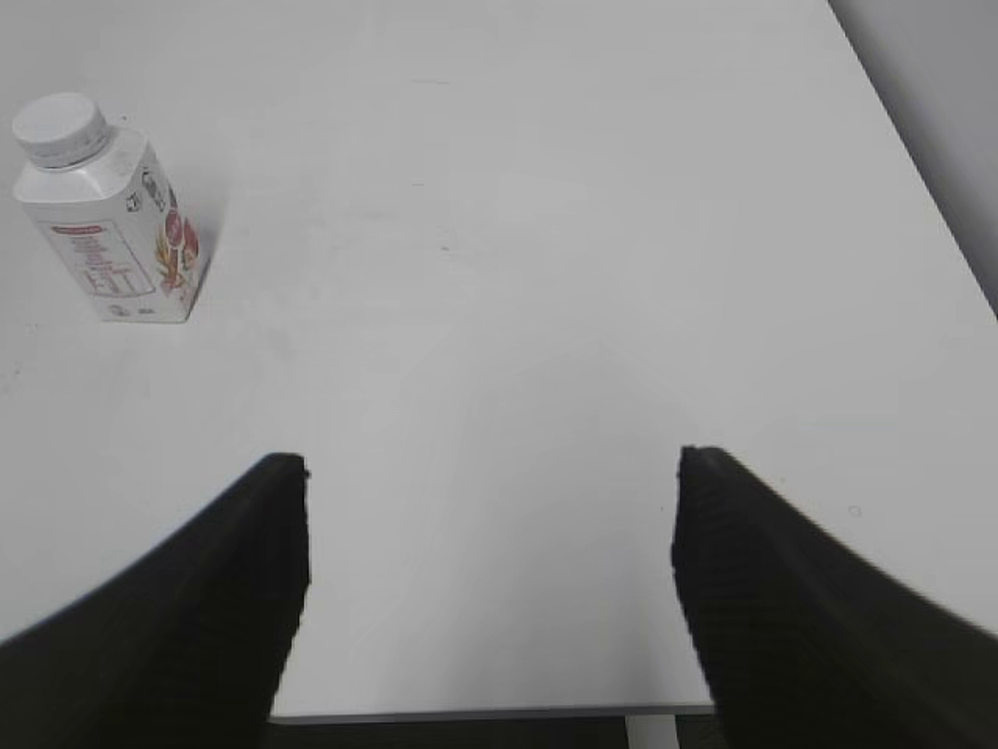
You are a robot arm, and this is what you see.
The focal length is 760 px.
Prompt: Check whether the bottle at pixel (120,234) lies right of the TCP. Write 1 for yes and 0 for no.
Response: 0

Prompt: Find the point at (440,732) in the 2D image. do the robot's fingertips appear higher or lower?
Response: higher

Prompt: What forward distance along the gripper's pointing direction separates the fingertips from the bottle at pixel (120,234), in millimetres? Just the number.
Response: 284

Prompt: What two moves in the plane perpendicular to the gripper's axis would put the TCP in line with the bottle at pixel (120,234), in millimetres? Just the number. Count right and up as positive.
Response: (-184, -37)

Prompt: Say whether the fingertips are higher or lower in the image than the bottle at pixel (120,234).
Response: lower

